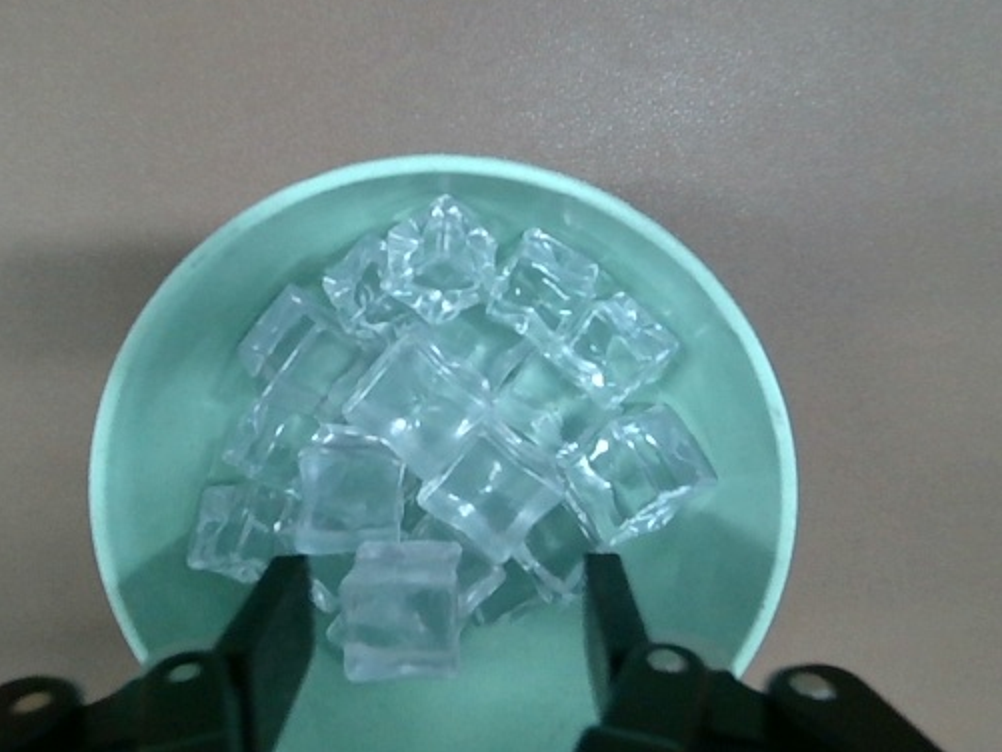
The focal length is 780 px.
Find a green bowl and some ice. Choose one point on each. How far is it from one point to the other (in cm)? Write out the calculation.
Green bowl: pixel (499, 725), depth ≈ 17.1 cm
Ice: pixel (401, 631), depth ≈ 17.3 cm
Gap in the image plane ≈ 3.0 cm
Depth gap = 17.3 - 17.1 = 0.2 cm
Straight-line distance = sqrt(gap in the image plane^2 + depth gap^2) = sqrt(3.0^2 + 0.2^2) = 3.0 cm
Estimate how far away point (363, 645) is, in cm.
17.2
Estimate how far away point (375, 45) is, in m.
0.187
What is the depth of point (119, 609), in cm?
14.8
